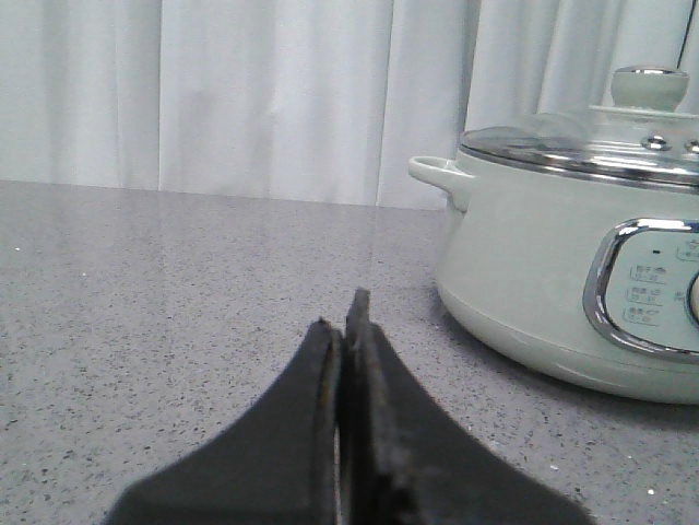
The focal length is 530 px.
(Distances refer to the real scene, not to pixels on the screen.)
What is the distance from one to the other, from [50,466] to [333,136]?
58.9 cm

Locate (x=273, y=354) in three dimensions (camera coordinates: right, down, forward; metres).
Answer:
(-0.050, 0.075, 0.346)

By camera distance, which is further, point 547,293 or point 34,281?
point 34,281

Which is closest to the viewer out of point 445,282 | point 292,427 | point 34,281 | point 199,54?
point 292,427

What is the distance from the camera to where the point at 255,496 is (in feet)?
0.184

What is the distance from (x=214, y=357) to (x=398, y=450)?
0.288 meters

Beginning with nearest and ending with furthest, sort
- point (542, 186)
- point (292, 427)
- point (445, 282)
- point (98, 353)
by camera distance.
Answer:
1. point (292, 427)
2. point (542, 186)
3. point (98, 353)
4. point (445, 282)

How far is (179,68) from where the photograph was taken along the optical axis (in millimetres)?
714

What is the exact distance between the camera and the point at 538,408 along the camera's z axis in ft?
1.007

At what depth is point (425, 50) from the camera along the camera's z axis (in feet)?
2.382

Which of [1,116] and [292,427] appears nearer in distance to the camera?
[292,427]

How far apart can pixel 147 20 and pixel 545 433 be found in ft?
2.175

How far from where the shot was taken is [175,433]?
265 millimetres

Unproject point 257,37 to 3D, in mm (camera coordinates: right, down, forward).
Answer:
(-124, -266, 715)

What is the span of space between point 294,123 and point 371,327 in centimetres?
66.5

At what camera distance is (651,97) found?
35.1 cm

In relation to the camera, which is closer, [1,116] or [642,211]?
[642,211]

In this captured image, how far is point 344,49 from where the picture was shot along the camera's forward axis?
0.723 metres

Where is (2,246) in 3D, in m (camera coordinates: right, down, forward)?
(-0.329, 0.008, 0.511)

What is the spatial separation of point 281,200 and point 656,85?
53.5 cm

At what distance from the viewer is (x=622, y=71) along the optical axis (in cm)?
36.2

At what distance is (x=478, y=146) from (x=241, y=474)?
0.312m

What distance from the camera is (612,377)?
297 millimetres
